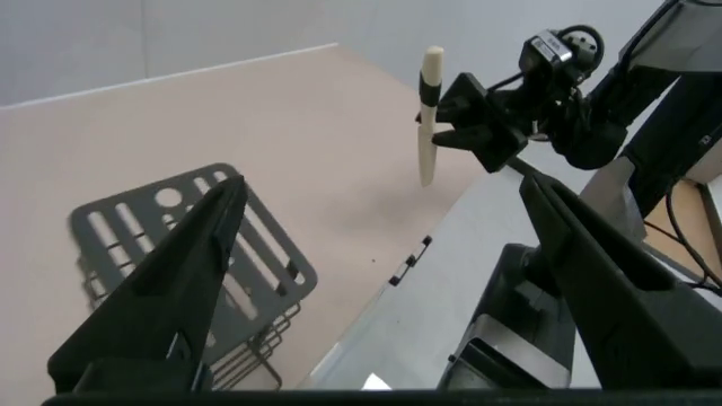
(1) Quick check: how far is the point at [411, 246] from the point at [33, 352] in mm? Digits only.
Solution: 497
(2) In terms of depth, which comes first from the camera: the point at [64, 281] or the point at [639, 328]?
Solution: point at [639, 328]
(3) Estimate how far from the lens the point at [88, 111] is. Give it in mm. Digits only.
Solution: 643
(4) nearer the camera? the point at [335, 201] or the point at [574, 300]
Solution: point at [574, 300]
